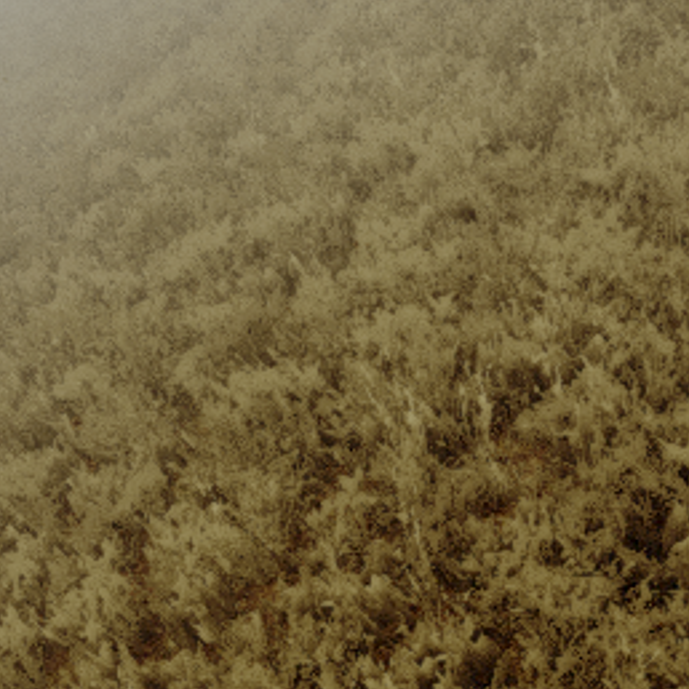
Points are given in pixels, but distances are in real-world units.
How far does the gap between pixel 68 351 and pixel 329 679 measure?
15.1 feet

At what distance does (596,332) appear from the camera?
4917 millimetres

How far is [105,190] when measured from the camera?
10355mm

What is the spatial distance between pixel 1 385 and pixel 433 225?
12.2 feet

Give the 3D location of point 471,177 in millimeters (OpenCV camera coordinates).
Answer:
(803, -1034, 6330)

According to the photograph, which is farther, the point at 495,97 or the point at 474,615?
the point at 495,97

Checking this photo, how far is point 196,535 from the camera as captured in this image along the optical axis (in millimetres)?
4404

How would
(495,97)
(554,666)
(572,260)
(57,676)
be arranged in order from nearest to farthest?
(554,666)
(57,676)
(572,260)
(495,97)

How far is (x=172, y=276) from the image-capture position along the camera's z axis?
701cm

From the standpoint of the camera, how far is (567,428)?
4360 millimetres

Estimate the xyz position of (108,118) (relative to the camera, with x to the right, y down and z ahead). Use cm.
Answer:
(-346, -310, 1297)

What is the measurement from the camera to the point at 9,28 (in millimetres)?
25102

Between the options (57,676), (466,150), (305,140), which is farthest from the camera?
(305,140)

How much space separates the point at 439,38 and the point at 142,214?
344 cm

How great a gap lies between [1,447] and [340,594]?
3703 mm

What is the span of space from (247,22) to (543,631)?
35.4ft

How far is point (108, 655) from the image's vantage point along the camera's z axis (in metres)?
4.09

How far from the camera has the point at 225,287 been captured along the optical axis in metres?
7.01

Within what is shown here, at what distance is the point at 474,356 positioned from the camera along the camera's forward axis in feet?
16.8

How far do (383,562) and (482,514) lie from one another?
643 millimetres

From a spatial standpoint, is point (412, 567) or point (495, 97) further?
point (495, 97)

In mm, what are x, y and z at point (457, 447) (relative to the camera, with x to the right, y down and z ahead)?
(605, 597, 4809)

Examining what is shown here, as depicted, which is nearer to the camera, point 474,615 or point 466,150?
point 474,615
